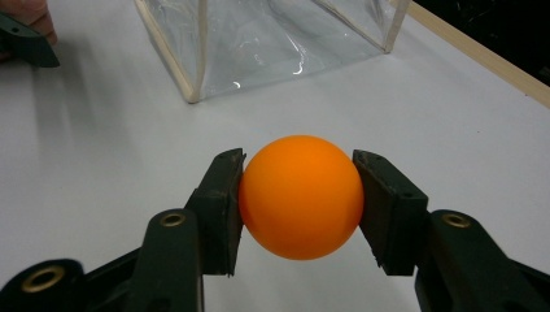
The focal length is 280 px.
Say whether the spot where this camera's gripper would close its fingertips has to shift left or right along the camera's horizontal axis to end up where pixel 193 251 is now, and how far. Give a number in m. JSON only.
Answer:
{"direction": "left", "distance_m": 0.026}

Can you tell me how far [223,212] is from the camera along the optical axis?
73 mm

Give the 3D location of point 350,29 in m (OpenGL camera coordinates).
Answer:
(0.099, 0.164, -0.361)

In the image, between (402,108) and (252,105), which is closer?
(252,105)

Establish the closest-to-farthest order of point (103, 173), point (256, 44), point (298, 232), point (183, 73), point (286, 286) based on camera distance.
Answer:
point (298, 232), point (286, 286), point (103, 173), point (183, 73), point (256, 44)

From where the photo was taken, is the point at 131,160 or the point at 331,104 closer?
the point at 131,160

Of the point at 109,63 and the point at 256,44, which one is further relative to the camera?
the point at 256,44

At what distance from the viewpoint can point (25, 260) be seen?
0.158m

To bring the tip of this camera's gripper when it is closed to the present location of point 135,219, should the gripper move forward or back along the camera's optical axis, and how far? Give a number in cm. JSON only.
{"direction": "forward", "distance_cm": 6.8}

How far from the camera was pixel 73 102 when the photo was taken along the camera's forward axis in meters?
0.234

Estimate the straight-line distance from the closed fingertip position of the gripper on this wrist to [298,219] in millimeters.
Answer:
35

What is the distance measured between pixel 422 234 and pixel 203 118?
0.199 metres

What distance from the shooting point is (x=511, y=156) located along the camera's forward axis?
0.828 ft

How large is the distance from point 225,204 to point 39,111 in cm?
23.6

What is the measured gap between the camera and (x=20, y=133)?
0.209 m

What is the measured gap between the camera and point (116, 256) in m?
0.165

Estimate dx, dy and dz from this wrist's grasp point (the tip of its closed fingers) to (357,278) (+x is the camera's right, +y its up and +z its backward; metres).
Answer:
(0.043, -0.067, -0.061)

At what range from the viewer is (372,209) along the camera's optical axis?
8.4 cm

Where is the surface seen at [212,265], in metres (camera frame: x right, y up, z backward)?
(-0.017, -0.030, -0.076)

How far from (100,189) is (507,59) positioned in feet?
6.239

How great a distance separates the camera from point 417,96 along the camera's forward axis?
0.291 m

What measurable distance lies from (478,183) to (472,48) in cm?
28.2

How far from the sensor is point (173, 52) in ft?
0.906

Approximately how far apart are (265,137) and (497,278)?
194 mm

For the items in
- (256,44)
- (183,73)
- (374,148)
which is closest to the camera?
(374,148)

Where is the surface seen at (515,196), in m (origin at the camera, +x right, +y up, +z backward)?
(0.195, -0.033, -0.226)

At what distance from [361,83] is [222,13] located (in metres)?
0.190
